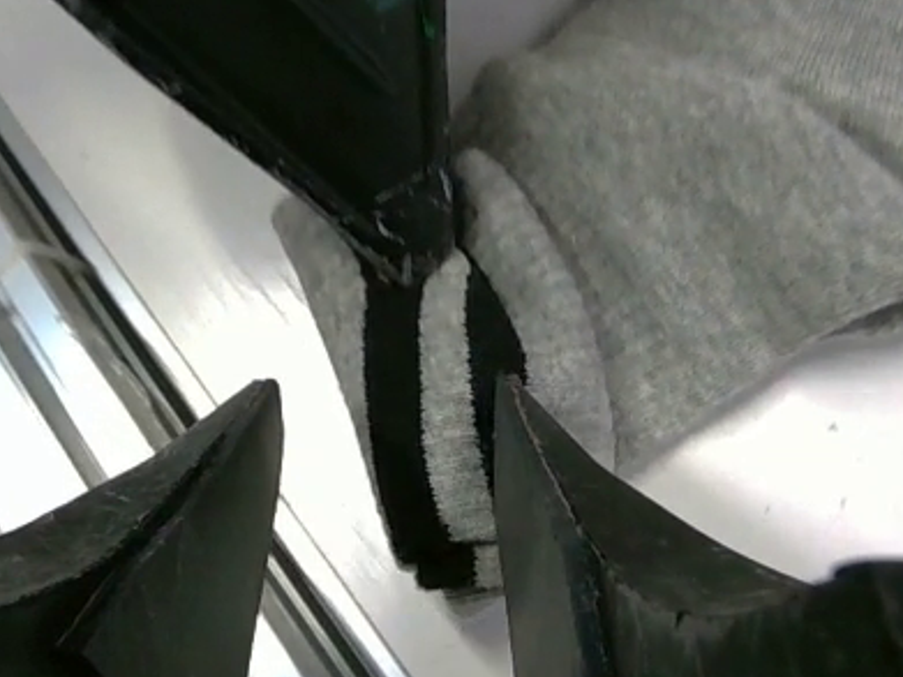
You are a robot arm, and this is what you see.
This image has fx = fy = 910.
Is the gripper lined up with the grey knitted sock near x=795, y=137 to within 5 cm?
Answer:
No.
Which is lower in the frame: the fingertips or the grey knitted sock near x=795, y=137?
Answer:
In the frame, the fingertips appear lower than the grey knitted sock near x=795, y=137.
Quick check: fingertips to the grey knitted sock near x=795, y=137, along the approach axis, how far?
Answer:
Still 5.1 cm.
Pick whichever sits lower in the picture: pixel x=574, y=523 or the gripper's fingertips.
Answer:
Pixel x=574, y=523 is lower in the picture.
